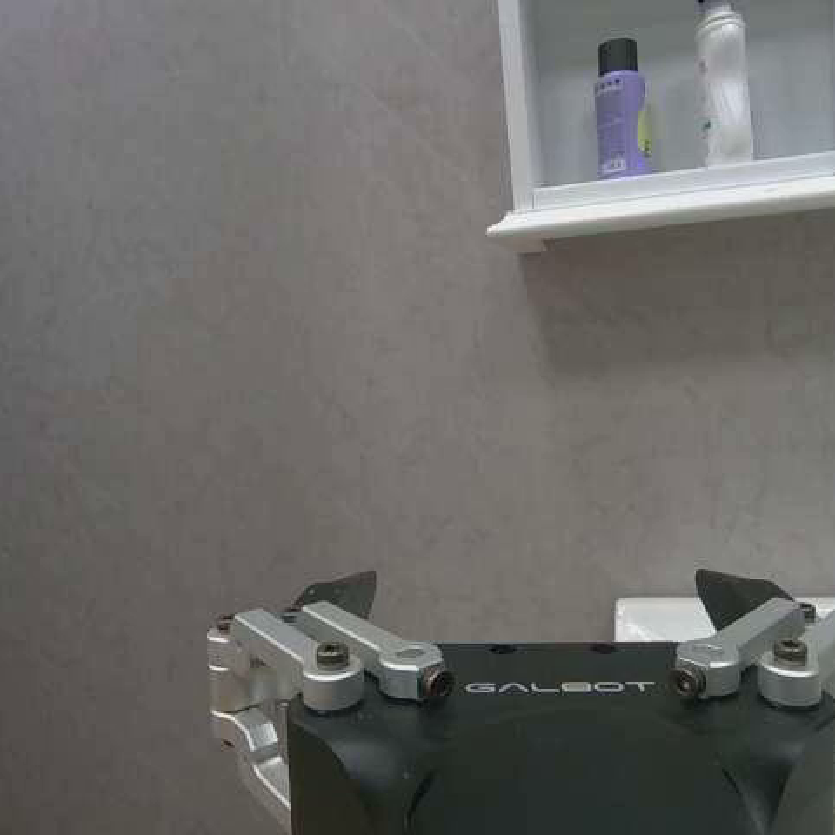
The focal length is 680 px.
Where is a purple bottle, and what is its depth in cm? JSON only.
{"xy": [621, 108], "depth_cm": 58.1}
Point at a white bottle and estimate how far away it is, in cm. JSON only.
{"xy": [724, 82], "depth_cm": 55.2}
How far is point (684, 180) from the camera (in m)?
0.554
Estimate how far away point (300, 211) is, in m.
0.730
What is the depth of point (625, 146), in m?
0.584
